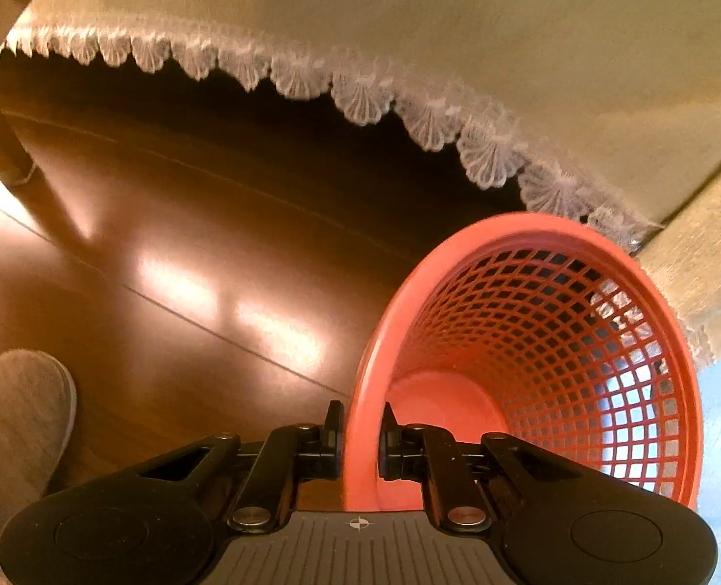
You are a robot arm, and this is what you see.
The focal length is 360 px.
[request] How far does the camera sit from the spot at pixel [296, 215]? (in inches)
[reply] approx. 12.3 in
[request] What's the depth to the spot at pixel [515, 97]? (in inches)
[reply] approx. 9.0 in
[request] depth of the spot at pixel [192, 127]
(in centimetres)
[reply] approx. 32.4 cm
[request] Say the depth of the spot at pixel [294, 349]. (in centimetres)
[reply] approx. 28.1 cm
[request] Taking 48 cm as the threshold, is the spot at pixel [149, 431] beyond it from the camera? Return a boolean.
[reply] false
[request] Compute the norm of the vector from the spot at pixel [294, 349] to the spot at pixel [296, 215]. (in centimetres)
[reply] approx. 11.5 cm
